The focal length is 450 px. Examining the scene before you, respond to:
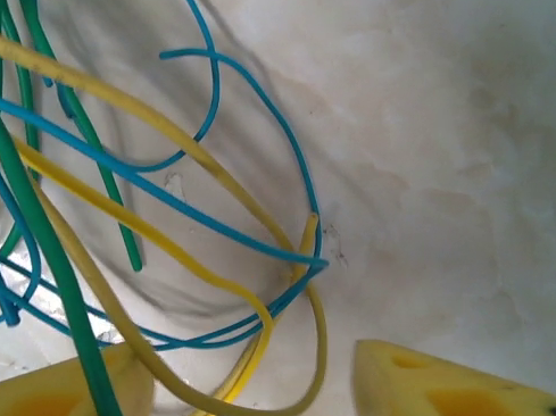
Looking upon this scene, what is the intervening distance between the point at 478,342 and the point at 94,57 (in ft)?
0.516

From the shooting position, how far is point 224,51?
4.99 inches

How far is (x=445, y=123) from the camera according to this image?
0.145m

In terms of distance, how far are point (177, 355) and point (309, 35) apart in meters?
0.106

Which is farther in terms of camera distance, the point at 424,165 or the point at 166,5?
the point at 424,165

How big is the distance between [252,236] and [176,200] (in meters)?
0.028

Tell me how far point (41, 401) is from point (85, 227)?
0.214 ft

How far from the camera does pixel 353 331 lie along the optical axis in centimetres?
15.2

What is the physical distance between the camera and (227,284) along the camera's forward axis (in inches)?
5.35

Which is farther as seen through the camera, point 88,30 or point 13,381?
point 88,30

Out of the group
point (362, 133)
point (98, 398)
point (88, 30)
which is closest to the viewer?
point (98, 398)

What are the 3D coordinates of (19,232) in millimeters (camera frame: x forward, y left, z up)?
(122, 73, -7)

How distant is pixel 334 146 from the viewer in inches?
5.47

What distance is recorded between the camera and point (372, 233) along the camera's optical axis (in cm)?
14.7

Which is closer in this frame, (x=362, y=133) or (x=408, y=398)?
(x=408, y=398)

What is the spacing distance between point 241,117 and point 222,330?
0.067m

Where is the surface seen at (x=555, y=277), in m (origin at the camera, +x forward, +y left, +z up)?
(0.165, -0.099, -0.025)

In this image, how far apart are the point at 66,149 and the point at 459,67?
122 millimetres

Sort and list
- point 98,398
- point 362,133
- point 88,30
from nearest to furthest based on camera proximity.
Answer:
1. point 98,398
2. point 88,30
3. point 362,133

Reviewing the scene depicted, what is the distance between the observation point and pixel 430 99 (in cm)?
14.2

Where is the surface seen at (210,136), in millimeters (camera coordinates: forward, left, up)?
(131, 20, 21)

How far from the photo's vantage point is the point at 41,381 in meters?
0.071

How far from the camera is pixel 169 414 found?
145 millimetres
